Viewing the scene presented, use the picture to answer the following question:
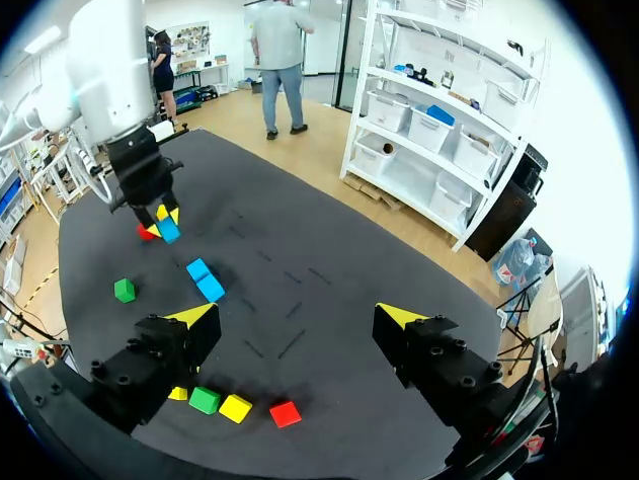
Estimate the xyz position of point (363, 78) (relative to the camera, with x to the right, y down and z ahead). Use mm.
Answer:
(309, -1058, 1098)

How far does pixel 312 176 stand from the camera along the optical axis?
5.642 ft

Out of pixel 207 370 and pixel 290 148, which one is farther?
pixel 290 148

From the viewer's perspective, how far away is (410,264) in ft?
1.30

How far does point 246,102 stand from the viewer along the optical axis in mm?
2807

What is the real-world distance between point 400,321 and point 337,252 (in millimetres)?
309

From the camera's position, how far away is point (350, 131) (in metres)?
1.42

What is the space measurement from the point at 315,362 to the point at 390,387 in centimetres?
12.2

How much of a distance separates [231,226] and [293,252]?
0.456 feet

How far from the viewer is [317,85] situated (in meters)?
2.97

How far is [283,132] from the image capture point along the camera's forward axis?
2.19 meters

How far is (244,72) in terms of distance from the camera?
313.3 cm

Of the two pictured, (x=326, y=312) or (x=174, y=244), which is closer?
(x=326, y=312)

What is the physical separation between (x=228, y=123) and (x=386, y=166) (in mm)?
2049

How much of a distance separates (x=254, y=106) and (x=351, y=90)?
1.50m

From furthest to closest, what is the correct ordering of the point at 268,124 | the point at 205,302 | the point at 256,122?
1. the point at 256,122
2. the point at 268,124
3. the point at 205,302

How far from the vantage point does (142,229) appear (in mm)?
329

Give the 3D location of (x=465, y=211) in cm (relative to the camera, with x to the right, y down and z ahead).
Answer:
(117.7, -21.7, 142.1)

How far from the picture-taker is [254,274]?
34.6 cm

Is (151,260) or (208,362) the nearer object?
(208,362)

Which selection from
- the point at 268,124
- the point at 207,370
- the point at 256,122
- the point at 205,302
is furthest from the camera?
the point at 256,122

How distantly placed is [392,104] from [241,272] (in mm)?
1317

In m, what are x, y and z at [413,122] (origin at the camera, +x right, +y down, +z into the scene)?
(0.601, -0.725, 1.096)
